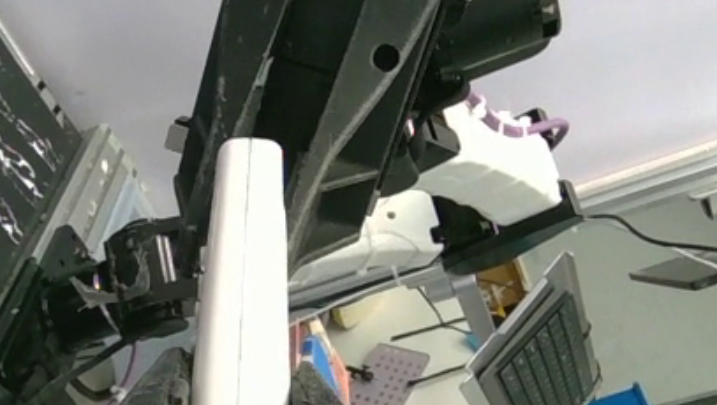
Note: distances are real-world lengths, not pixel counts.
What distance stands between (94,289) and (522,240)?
13.17 inches

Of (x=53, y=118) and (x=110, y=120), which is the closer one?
(x=53, y=118)

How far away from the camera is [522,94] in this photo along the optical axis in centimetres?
85.1

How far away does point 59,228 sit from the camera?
2.218ft

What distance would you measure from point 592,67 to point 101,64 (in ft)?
1.687

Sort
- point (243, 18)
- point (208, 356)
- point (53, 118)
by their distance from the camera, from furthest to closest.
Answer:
point (53, 118) > point (243, 18) > point (208, 356)

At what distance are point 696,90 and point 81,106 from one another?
65.7 cm

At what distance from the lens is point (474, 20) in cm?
32.5

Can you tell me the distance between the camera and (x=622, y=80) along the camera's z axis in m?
0.852

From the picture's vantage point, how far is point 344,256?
616 mm

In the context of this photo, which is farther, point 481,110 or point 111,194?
point 111,194

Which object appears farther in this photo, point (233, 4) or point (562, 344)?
point (562, 344)

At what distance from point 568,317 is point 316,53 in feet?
2.405

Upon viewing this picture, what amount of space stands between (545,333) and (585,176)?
0.609 feet

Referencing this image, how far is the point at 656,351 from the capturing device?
3.406 m

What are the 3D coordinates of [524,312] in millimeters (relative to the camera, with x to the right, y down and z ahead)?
(175, 120, 846)

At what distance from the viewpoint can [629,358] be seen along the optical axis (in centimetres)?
340.8

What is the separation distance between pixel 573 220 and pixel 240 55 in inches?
16.77

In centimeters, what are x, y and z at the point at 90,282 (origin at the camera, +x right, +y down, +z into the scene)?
(-21.3, 6.3, 58.3)

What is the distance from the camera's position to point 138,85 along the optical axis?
0.811 metres

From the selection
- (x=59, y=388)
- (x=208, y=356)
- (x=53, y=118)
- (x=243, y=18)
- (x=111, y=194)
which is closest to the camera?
(x=208, y=356)

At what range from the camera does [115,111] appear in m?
0.827

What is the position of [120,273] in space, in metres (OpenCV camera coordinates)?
(-0.180, 0.054, 0.559)
